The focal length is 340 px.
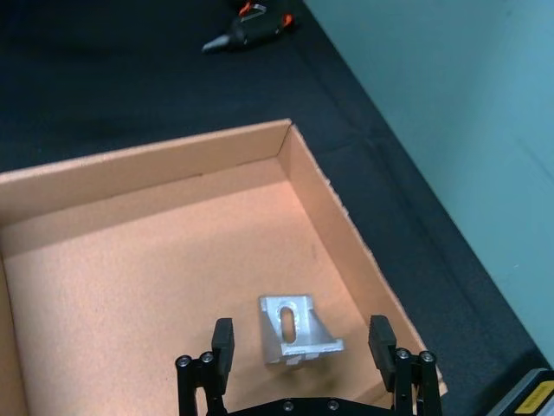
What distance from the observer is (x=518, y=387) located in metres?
0.241

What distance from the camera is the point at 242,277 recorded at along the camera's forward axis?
0.228m

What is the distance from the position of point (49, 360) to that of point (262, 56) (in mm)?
306

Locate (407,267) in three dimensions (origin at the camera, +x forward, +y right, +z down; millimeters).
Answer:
(272, 105, 47)

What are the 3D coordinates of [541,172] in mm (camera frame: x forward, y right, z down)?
(478, 375, -52)

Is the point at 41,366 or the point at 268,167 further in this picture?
the point at 268,167

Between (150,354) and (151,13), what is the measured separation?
30.9 centimetres

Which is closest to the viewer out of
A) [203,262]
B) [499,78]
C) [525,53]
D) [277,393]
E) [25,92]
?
[277,393]

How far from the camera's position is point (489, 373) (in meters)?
0.248

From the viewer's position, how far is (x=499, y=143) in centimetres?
52.1

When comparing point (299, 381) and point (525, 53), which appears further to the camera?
point (525, 53)

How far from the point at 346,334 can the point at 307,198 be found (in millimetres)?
100

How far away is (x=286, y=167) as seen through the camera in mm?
275

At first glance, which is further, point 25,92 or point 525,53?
point 525,53

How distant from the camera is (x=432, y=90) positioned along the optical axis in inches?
23.72

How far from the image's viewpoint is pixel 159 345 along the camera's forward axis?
0.639ft

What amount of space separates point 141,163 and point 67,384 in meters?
0.128

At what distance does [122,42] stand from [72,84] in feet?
0.218

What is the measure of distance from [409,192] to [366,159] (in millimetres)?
50

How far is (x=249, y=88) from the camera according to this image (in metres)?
0.318

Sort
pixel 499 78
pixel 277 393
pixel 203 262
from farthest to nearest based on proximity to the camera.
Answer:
pixel 499 78 → pixel 203 262 → pixel 277 393

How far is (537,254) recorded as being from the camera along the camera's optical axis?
50.8 cm

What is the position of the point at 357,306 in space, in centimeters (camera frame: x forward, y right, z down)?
(24.1, 5.8, 6.9)
